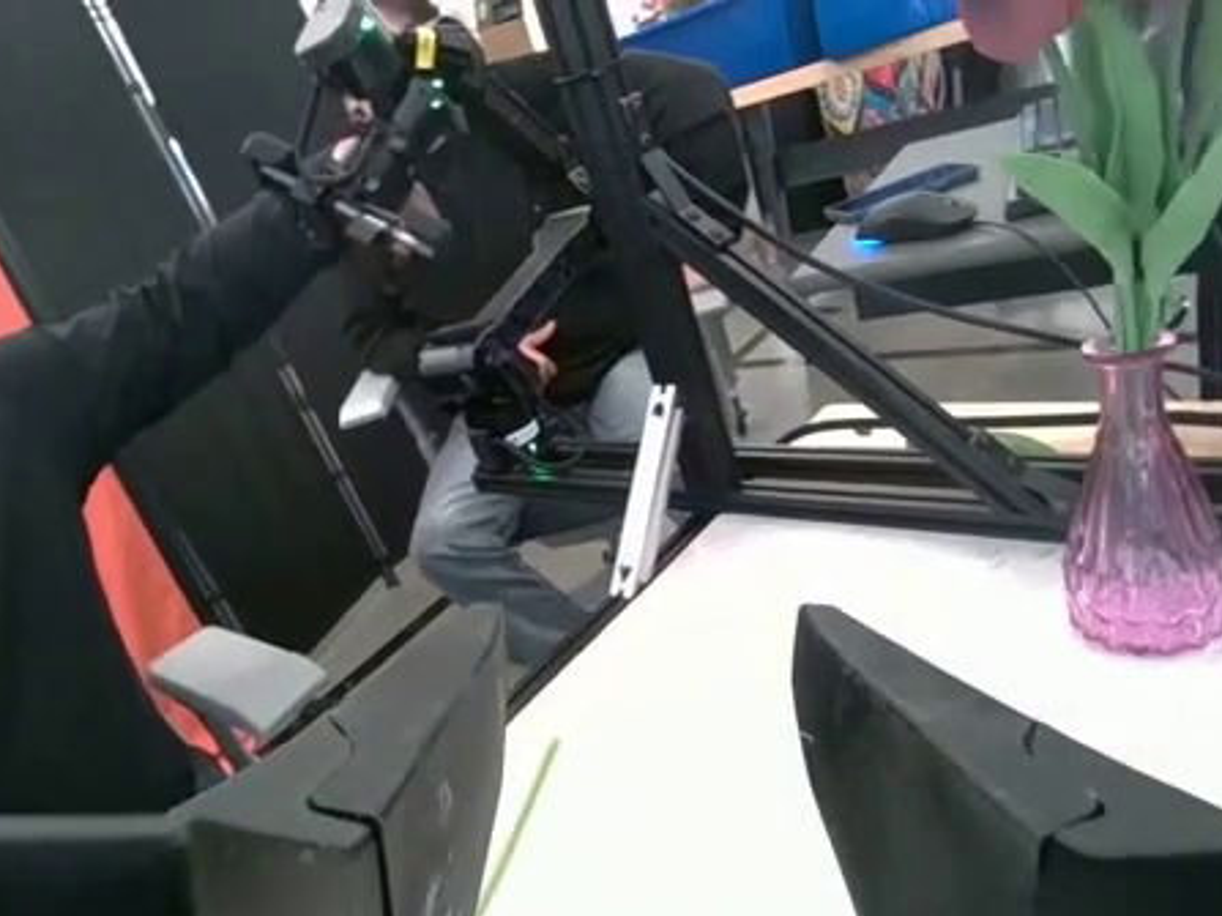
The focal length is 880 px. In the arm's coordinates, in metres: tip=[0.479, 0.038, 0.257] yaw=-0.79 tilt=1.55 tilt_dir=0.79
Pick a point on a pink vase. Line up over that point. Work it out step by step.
Pink vase: at (1144, 559)
Spot straight below the gripper: below the picture
Gap right in the picture ≈ 0.204 m
Gap up in the picture ≈ 0.261 m
Picture right, in the arm's axes = (cos(yaw), sin(yaw)) = (cos(-0.79), sin(-0.79)) = (0.704, -0.710)
Picture up, in the arm's axes = (-sin(yaw), cos(yaw)) = (0.710, 0.704)
Move = gap right × picture right + gap up × picture up = 0.204 × (0.704, -0.710) + 0.261 × (0.710, 0.704) = (0.329, 0.039) m
New position = tip + move = (0.479, 0.038) + (0.329, 0.039) = (0.808, 0.077) m
Length of the move = √(0.329² + 0.039²) = 0.331 m
Lined up before the move (within 0.02 m)? 0.331 ≥ 0.02, so no
